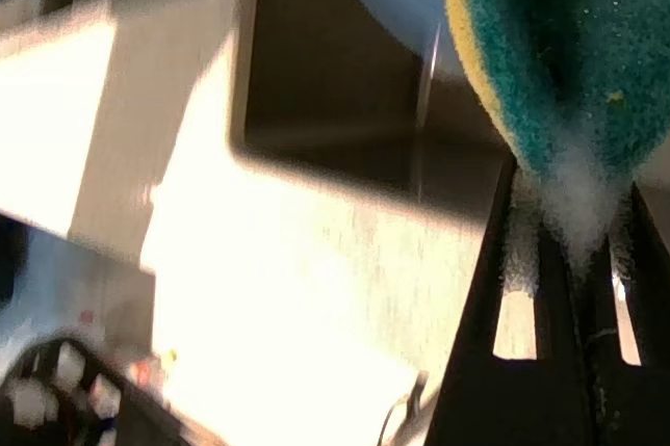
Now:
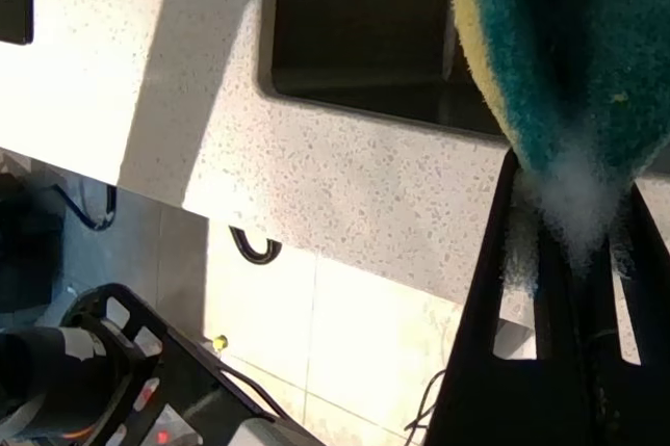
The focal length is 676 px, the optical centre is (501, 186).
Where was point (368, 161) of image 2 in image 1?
[347, 232]
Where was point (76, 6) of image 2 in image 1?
[30, 44]
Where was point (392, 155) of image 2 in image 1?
[372, 227]
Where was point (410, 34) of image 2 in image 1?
[384, 84]
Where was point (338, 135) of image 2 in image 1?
[314, 203]
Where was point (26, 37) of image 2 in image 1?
out of view
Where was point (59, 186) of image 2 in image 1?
out of view
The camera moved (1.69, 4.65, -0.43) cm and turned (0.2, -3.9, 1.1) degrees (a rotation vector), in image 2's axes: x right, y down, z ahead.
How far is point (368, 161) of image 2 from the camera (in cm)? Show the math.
Match in image 1: (347, 232)
Lens distortion: small
With the camera's turn undone = (347, 232) rotated by (-0.2, 3.9, -1.1) degrees = (396, 236)
Parallax in y = 236 - 161 = 75 px
Pixels from centre = 236 - 186 = 50 px
Depth = (focal length · move down - pixels from centre · move ahead) / parallax = (676 · 4.65 - 50 · (-0.43)) / 75 = (3143.4 - (-21.5)) / 75 = 3164.9 / 75 = 42.2 cm
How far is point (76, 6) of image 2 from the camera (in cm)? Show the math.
Match in image 1: (30, 44)
Lens distortion: small
With the camera's turn undone = (30, 44) rotated by (-0.2, 3.9, -1.1) degrees = (93, 61)
Parallax in y = 61 - 6 = 55 px
Pixels from centre = 61 - 186 = -125 px
Depth = (focal length · move down - pixels from centre · move ahead) / parallax = (676 · 4.65 - (-125) · (-0.43)) / 55 = (3143.4 - 53.75) / 55 = 3089.65 / 55 = 56.2 cm
